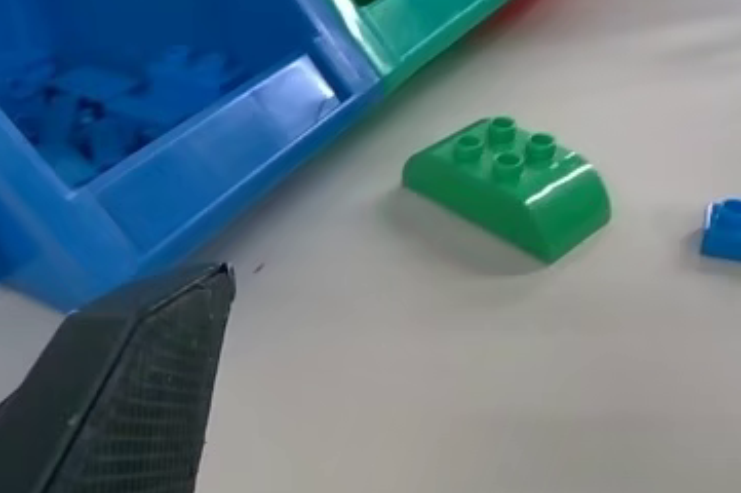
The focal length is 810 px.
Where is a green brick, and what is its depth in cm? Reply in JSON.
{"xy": [516, 181], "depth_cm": 24.3}
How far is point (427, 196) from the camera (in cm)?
26.4
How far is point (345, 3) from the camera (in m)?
0.26
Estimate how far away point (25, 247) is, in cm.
19.1
